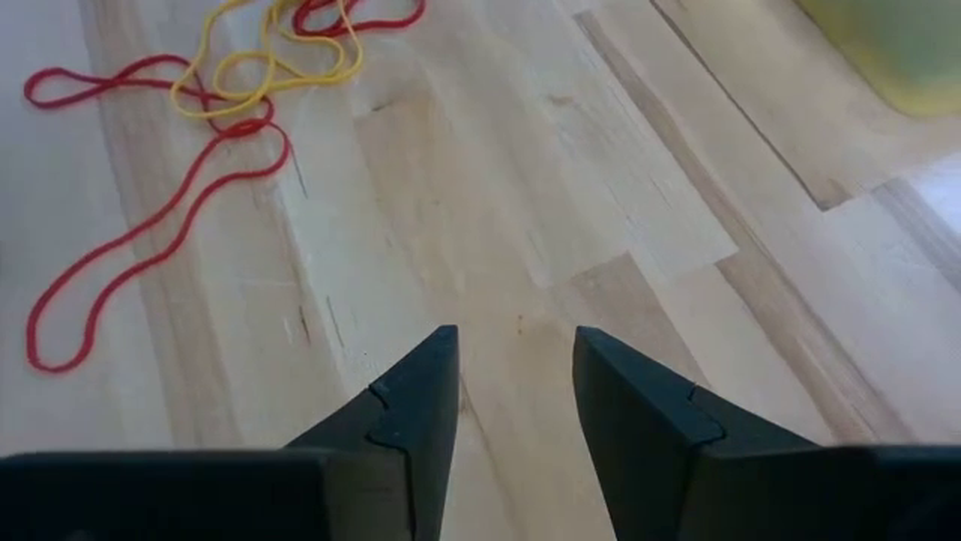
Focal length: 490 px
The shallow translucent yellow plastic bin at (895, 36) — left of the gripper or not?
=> No
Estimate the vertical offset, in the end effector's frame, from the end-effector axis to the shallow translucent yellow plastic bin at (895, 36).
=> Up 79 mm
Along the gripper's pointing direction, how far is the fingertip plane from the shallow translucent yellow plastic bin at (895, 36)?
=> 179 mm
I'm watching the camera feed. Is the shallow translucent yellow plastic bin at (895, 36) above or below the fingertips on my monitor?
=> Above
